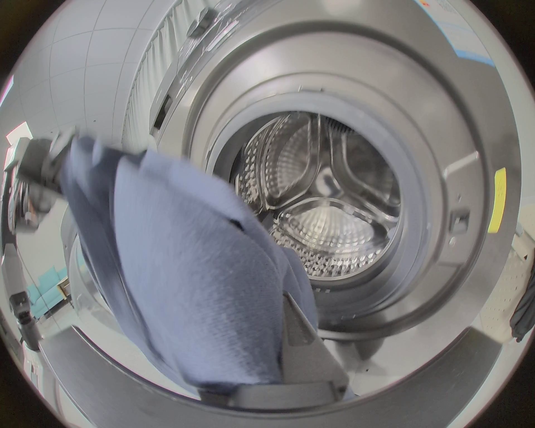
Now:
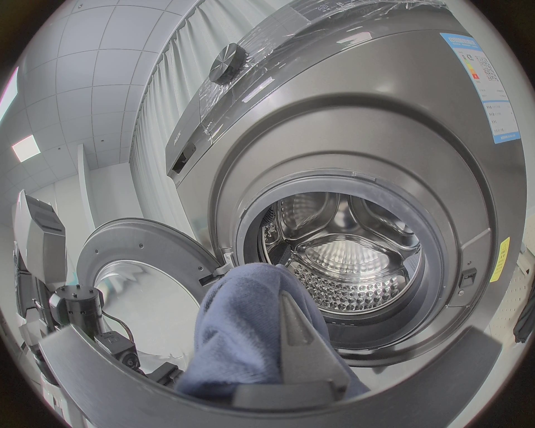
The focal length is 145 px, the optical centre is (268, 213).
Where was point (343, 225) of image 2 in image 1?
[325, 192]
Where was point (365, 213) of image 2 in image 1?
[347, 178]
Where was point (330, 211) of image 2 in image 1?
[312, 175]
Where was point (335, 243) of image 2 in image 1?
[317, 210]
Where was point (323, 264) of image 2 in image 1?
[306, 235]
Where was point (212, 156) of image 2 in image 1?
[185, 103]
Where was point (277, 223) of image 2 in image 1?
[260, 186]
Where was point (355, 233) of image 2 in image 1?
[337, 199]
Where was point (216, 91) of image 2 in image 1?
[191, 45]
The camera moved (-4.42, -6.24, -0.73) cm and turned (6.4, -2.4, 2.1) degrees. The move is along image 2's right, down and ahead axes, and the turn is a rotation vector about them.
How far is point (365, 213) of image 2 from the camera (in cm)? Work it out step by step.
Same point in image 1: (347, 178)
Lens distortion: too large to triangulate
Estimated depth ≈ 36.4 cm
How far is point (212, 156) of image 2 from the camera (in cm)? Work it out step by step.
Same point in image 1: (185, 103)
Lens distortion: too large to triangulate
Estimated depth ≈ 20.8 cm
